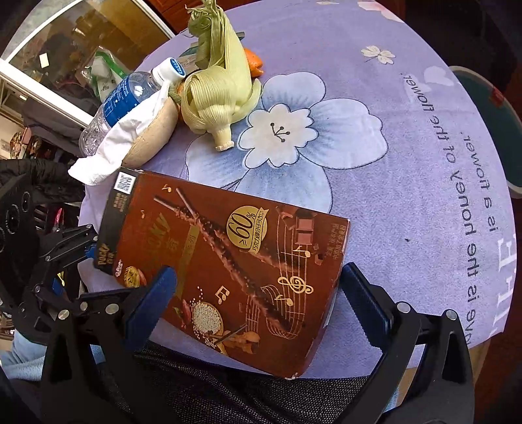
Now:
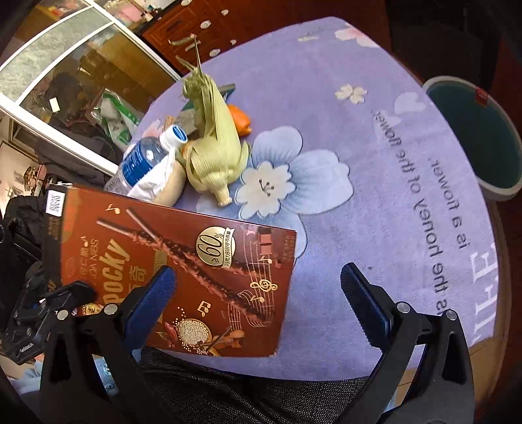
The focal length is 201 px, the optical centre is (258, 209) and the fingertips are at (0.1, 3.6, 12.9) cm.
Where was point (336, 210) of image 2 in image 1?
[369, 166]
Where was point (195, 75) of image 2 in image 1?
[207, 5]
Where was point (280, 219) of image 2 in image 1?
[299, 171]
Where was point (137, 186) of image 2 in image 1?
[117, 125]
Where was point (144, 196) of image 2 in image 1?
[125, 138]
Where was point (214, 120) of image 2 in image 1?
[224, 50]
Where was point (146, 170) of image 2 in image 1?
[131, 106]
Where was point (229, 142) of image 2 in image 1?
[240, 74]
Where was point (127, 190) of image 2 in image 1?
[106, 132]
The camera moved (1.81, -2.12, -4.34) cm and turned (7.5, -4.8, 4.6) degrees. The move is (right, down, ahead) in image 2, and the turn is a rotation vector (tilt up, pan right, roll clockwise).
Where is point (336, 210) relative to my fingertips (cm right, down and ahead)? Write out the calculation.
In image 1: (369, 166)
Lens distortion: too large to triangulate
Depth by eye ≈ 16.1 cm
Right of the camera ≈ 6.6 cm
Down from the camera ≈ 0.0 cm
From the fingertips = (right, down, depth) − fingertips = (6.6, 0.0, 16.1) − (0.1, 3.6, 12.9) = (6.5, -3.6, 3.2) cm
Would the fingertips close on that exact spot? no
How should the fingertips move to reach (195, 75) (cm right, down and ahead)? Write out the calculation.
In image 1: (207, 5)
Lens distortion: too large to triangulate
Depth by eye ≈ 18.6 cm
Right of the camera ≈ -7.2 cm
Down from the camera ≈ -15.6 cm
From the fingertips = (right, down, depth) − fingertips = (-7.2, -15.6, 18.6) − (0.1, 3.6, 12.9) = (-7.3, -19.2, 5.7) cm
Would the fingertips close on that exact spot? no
